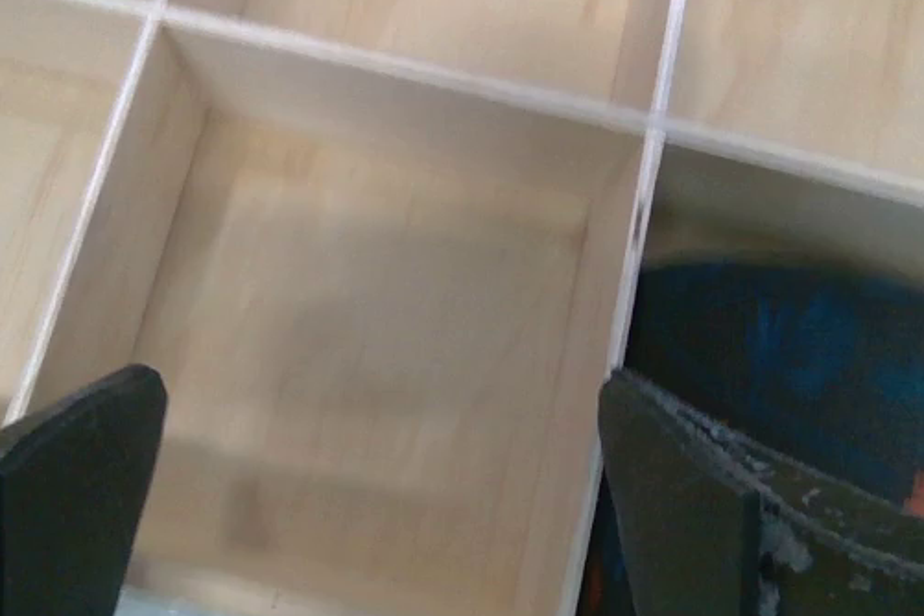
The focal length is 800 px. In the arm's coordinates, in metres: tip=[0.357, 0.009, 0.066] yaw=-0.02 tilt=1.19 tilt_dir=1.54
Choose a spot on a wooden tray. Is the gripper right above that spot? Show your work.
Wooden tray: pixel (266, 118)
Going straight down, the gripper lands at: (377, 420)
Gap right in the image ≈ -0.031 m
Gap up in the image ≈ 0.076 m
Image right, in the arm's axes = (cos(yaw), sin(yaw)) = (cos(-0.02), sin(-0.02)) = (1.000, -0.020)
Image up, in the arm's axes = (-sin(yaw), cos(yaw)) = (0.020, 1.000)
Move = gap right * image right + gap up * image up = -0.031 * (1.000, -0.020) + 0.076 * (0.020, 1.000) = (-0.029, 0.077) m
Goal = tip + move = (0.357, 0.009) + (-0.029, 0.077) = (0.328, 0.086) m
Length of the move = sqrt((-0.029)^2 + 0.077^2) = 0.082 m
Lined up (within 0.02 m)? 0.082 >= 0.02, so no
